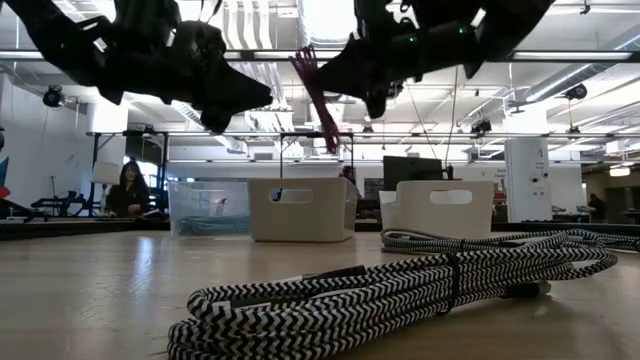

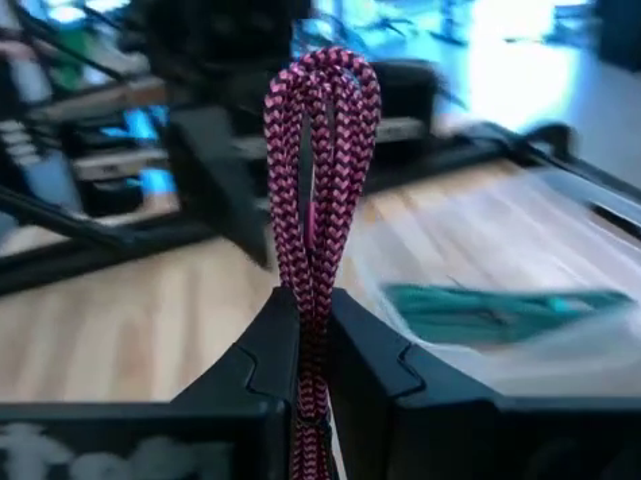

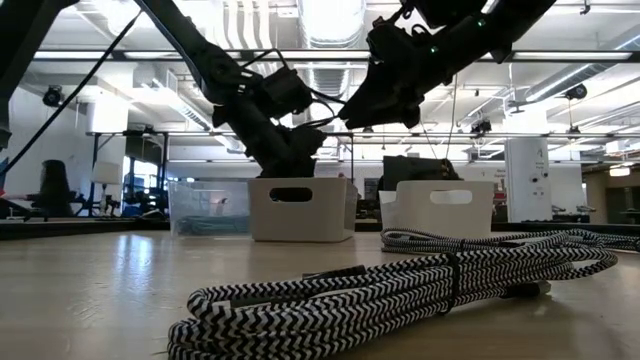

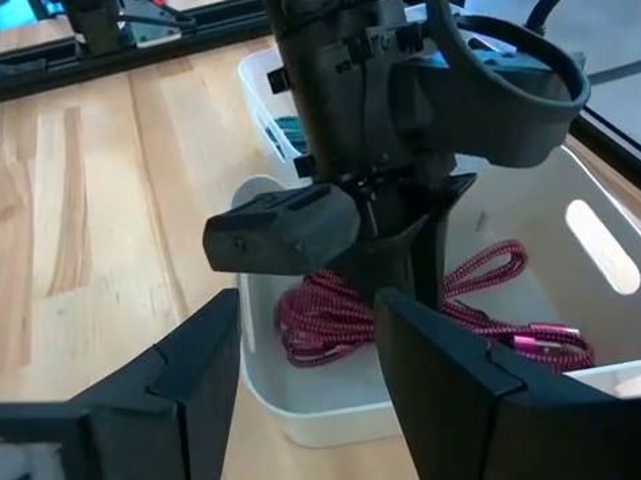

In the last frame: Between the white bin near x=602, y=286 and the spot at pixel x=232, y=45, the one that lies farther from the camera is the spot at pixel x=232, y=45.
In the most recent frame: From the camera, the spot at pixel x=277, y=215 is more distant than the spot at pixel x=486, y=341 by 6.2 centimetres.
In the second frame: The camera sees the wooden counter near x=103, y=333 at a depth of 42.3 centimetres.
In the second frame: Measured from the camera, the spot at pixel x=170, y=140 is 19.5 centimetres away.
